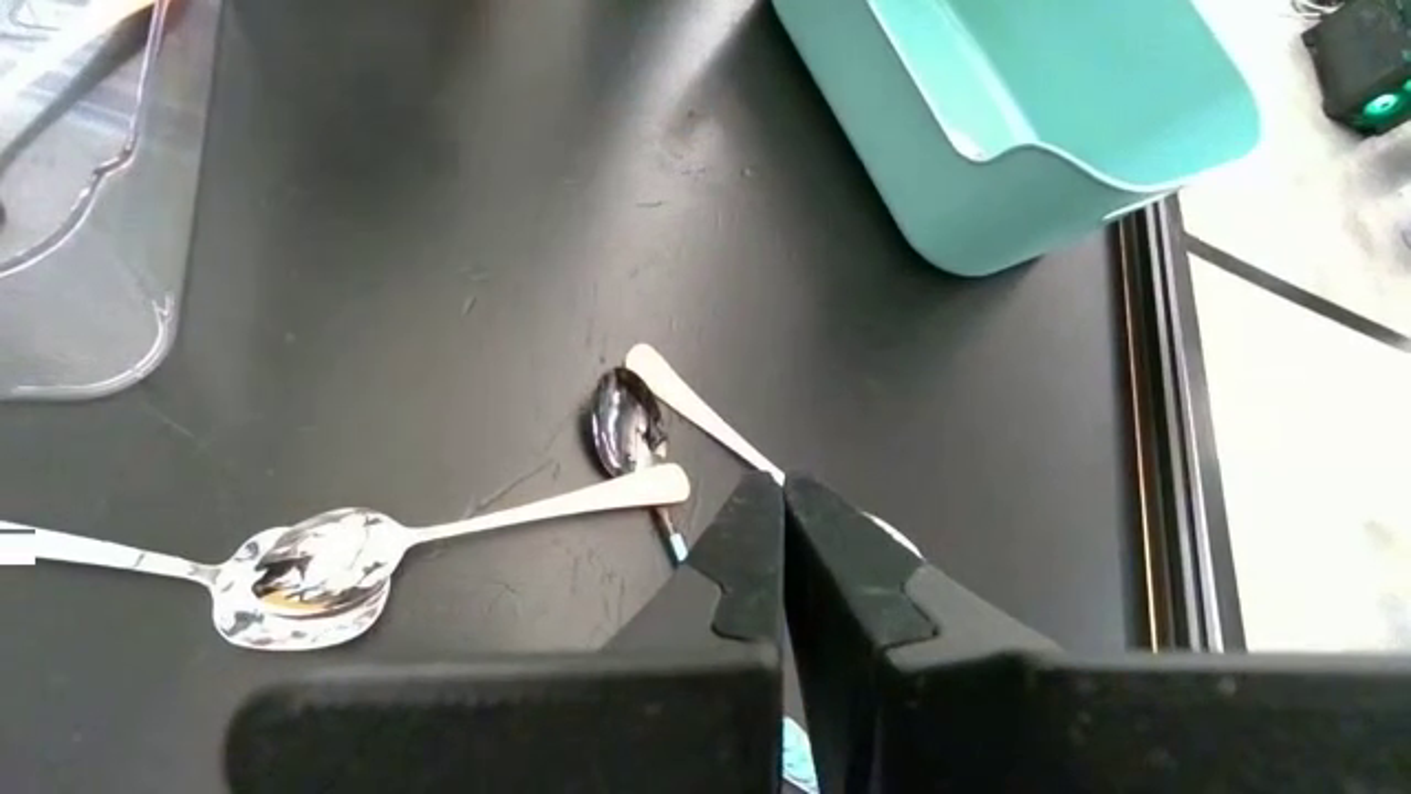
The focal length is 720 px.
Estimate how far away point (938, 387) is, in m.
0.40
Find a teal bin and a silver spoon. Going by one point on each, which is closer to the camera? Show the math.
Teal bin: at (1037, 111), depth ≈ 47.9 cm
Silver spoon: at (649, 365), depth ≈ 33.7 cm
Comparison: 33.7 < 47.9
Closer to the camera: silver spoon
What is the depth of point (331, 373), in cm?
28.8
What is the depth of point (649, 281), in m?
0.36
